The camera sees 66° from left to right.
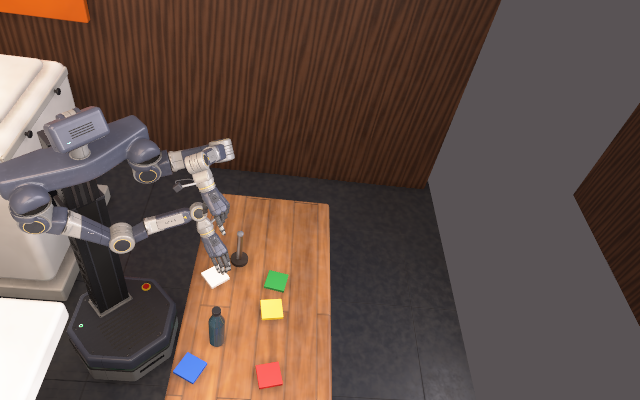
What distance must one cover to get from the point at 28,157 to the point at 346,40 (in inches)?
76.38

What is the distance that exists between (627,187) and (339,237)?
2.087 m

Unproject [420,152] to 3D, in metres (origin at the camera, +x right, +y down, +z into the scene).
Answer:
(0.745, -0.352, 3.622)

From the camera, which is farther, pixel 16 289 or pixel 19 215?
pixel 16 289

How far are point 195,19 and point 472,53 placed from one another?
1701 millimetres

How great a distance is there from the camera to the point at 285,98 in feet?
10.777

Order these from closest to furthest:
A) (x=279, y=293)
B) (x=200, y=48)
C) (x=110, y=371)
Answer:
(x=279, y=293) < (x=110, y=371) < (x=200, y=48)

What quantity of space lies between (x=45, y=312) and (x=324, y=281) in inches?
42.39

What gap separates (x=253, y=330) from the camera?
1.943 metres

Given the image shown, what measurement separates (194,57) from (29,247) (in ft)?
4.763

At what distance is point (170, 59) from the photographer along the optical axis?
121.20 inches

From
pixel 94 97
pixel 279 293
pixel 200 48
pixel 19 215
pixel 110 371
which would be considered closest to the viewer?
pixel 19 215

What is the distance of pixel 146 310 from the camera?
256.0cm

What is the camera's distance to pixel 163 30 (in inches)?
115.74

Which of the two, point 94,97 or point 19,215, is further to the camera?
point 94,97

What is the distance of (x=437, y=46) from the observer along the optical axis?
301.1 centimetres

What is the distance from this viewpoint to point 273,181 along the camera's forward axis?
12.211 feet

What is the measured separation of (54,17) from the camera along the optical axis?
2.811 metres

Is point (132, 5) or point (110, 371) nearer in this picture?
point (110, 371)

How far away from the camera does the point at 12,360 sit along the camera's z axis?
62.11 inches

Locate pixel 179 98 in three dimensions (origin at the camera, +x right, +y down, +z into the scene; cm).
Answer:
(-94.6, -68.3, 328.7)

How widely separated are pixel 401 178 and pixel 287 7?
159.2 centimetres

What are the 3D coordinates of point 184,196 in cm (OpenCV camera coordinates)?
(-96.8, -2.5, 349.0)
